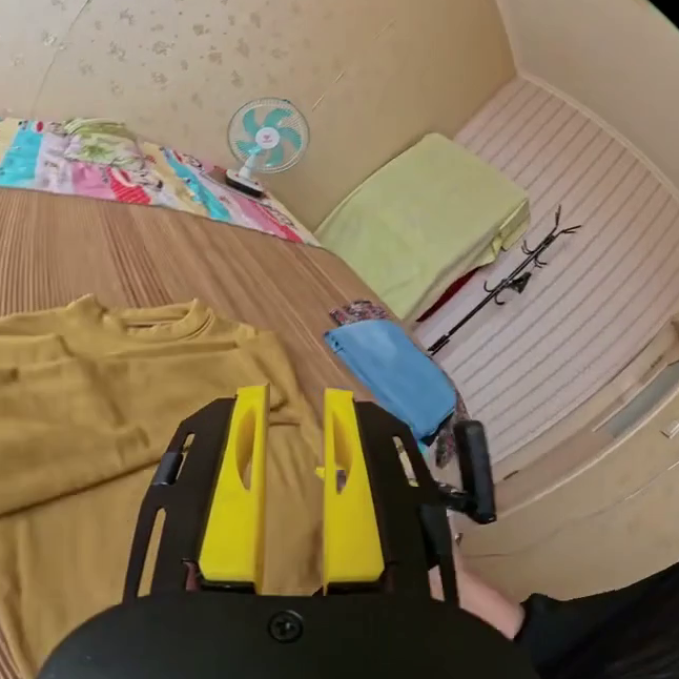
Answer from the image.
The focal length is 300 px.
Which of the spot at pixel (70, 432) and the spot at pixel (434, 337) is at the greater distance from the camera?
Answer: the spot at pixel (434, 337)
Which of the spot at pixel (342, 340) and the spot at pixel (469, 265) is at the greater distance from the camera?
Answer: the spot at pixel (469, 265)
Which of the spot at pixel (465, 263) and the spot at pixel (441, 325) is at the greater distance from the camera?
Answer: the spot at pixel (441, 325)
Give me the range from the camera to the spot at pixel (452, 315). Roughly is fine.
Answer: about 8 ft
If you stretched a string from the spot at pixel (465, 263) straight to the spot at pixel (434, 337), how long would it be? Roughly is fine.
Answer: about 2 ft
